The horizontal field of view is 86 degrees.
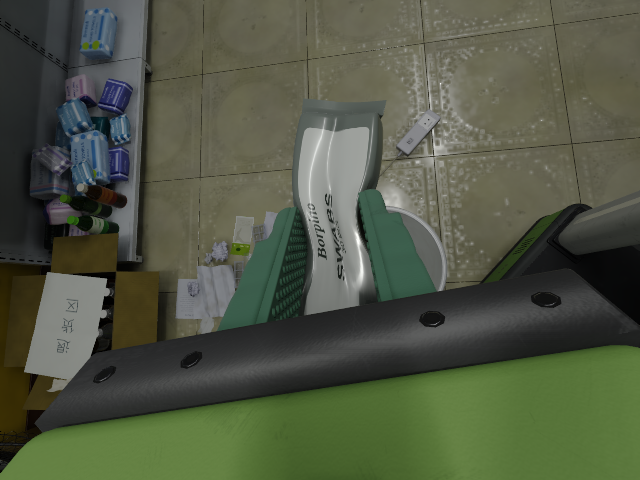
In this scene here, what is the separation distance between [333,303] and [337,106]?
0.398 feet

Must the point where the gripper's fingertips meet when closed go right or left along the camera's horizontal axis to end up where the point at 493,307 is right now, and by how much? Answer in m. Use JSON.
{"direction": "right", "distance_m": 0.026}

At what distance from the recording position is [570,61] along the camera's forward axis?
1.344m

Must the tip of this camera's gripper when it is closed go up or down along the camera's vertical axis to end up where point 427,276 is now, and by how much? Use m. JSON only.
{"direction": "down", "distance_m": 0.021}

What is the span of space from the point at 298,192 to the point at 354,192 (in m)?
0.030

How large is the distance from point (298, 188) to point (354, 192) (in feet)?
0.101

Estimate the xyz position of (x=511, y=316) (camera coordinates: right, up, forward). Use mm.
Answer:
(35, -14, 62)

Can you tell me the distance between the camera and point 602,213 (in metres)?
0.840

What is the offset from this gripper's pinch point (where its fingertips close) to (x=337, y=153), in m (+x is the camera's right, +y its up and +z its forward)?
(0.003, 0.038, 0.012)

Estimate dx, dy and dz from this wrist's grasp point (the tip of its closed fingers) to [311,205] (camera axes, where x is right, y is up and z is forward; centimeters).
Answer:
(-1.1, 0.8, 0.0)

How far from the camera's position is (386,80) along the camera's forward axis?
145.8cm

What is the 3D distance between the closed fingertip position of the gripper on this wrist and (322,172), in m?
0.029

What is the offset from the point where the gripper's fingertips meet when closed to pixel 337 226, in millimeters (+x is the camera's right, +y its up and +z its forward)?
(3, -4, 1)

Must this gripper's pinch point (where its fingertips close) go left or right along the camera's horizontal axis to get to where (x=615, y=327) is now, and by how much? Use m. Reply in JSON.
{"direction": "right", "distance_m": 0.040}

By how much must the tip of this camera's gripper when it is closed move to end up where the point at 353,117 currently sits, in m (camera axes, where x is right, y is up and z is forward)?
(0.013, 0.060, 0.016)

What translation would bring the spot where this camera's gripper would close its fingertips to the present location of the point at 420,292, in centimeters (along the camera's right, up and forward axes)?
(2.0, -2.5, -9.4)

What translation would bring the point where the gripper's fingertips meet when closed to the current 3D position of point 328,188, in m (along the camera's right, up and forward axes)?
(-0.002, 0.018, 0.007)

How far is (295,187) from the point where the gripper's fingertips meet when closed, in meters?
0.027

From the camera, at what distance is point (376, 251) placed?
11.8cm

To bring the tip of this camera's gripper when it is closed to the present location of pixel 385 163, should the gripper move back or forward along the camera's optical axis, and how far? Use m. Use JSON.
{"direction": "forward", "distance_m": 1.221}
